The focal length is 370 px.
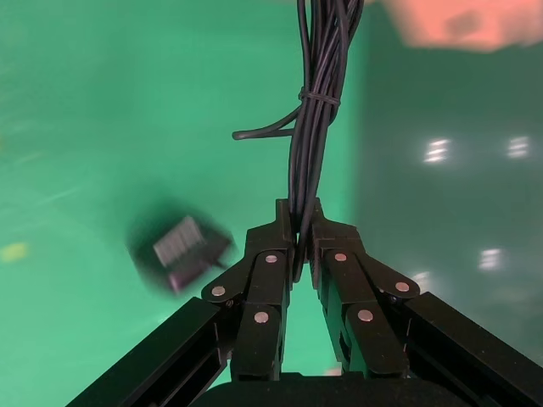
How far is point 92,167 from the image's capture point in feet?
0.822

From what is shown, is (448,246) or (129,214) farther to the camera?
(448,246)

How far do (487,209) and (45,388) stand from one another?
496mm

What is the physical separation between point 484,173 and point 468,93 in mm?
102

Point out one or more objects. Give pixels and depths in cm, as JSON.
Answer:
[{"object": "mouse", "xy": [180, 253], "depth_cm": 29.4}]

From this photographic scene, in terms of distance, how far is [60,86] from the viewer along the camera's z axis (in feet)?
0.755

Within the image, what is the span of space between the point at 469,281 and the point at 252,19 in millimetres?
429

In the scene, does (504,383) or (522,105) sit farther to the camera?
(522,105)

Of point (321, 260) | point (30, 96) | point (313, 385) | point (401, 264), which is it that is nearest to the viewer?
point (313, 385)

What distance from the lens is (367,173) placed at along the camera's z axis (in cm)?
36.1

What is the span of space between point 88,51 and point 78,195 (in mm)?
93

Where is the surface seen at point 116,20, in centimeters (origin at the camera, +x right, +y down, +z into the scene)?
(-9.8, -11.6, 23.5)

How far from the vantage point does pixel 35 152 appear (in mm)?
233

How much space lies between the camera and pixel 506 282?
1.652 feet

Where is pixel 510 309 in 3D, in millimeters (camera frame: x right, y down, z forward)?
(336, 150, 510)

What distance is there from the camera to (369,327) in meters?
0.084

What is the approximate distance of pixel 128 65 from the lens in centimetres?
24.4

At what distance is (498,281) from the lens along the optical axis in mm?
501
